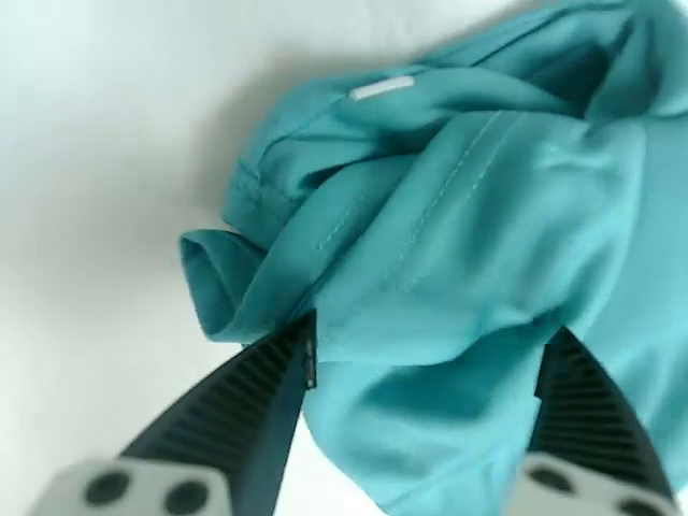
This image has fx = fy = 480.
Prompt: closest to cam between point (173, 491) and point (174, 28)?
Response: Point (173, 491)

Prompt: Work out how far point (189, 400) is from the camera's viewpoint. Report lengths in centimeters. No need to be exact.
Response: 9 centimetres

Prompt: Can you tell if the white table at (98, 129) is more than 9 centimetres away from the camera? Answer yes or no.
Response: Yes

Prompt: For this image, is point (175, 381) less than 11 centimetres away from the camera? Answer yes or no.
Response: No

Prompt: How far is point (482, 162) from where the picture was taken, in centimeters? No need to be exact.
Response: 13 centimetres

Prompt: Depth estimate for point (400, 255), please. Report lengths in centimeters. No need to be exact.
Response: 12 centimetres

